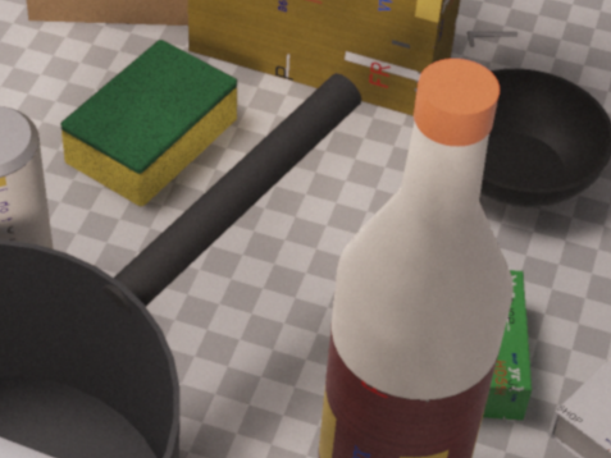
[request] Give the depth of the point at 173,24 relative to the camera.
[reply] Its depth is about 100.9 centimeters.
[request] Depth-wise, the bowl located at 543,140 or the bottle located at 416,323: which comes first?
[reply] Closer: the bottle
[request] Quick one: depth of the sponge located at 149,122?
[reply] The depth is 89.6 centimeters.
[request] Which is further off, the point at 178,406 or the point at 144,19?
[reply] The point at 144,19 is further.
[request] What's nearer the camera in this picture, the point at 364,440 or the point at 287,311?
[reply] The point at 364,440, it seems.
